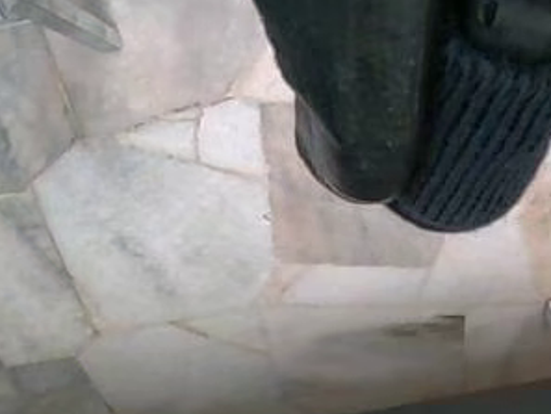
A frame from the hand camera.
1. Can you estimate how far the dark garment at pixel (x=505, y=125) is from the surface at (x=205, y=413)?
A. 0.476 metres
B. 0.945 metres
B
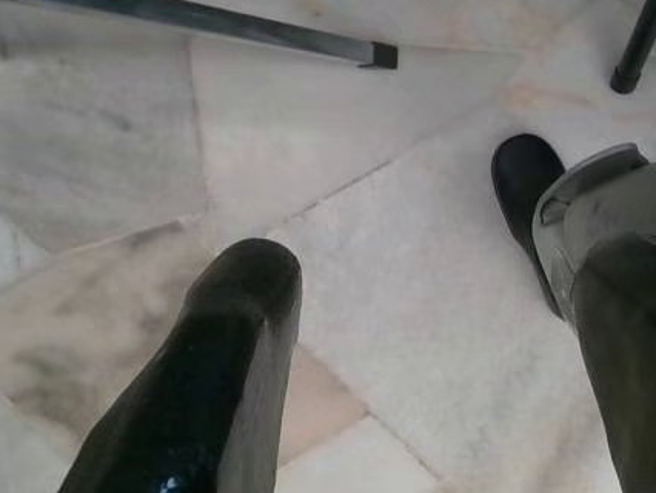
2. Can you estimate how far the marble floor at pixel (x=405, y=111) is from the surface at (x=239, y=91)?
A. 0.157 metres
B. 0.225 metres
A
